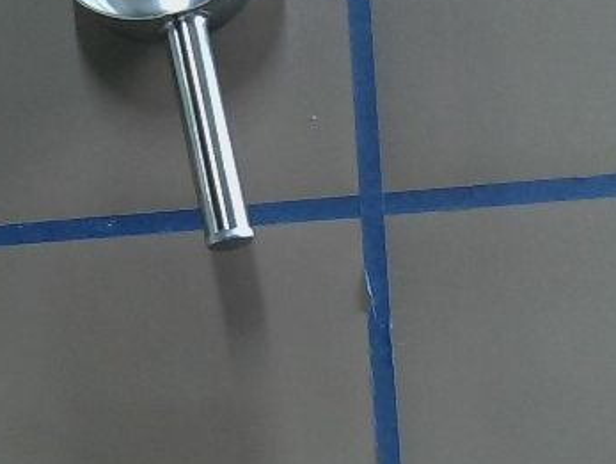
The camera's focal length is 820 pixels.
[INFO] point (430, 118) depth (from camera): 37 cm
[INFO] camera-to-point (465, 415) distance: 36 cm
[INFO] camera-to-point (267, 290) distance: 36 cm
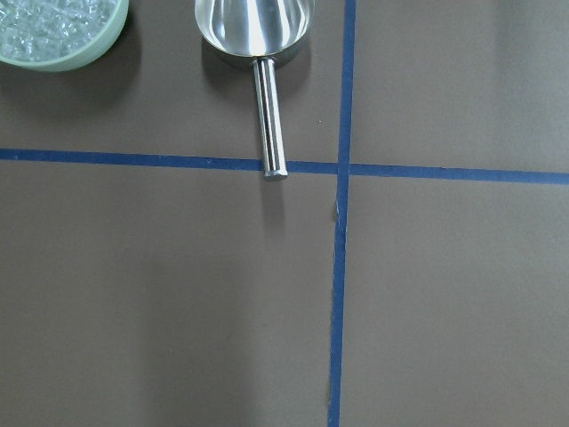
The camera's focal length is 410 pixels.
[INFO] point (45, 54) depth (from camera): 33 cm
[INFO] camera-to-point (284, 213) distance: 36 cm
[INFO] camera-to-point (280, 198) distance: 36 cm
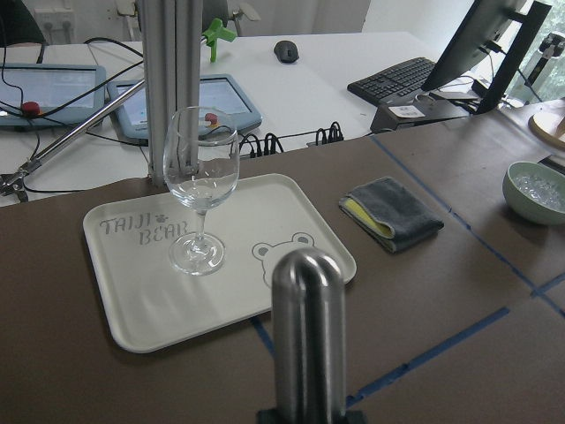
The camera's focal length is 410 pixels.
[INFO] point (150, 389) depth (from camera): 39 cm
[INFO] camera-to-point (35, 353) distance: 39 cm
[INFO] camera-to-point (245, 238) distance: 54 cm
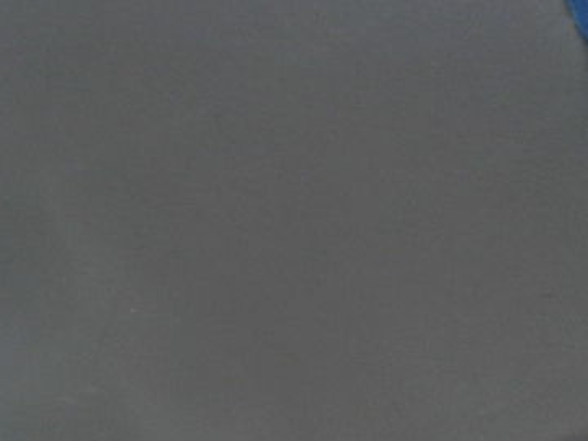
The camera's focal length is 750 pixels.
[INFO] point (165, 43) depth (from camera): 33 cm
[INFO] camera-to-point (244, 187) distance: 33 cm
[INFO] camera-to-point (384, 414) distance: 32 cm
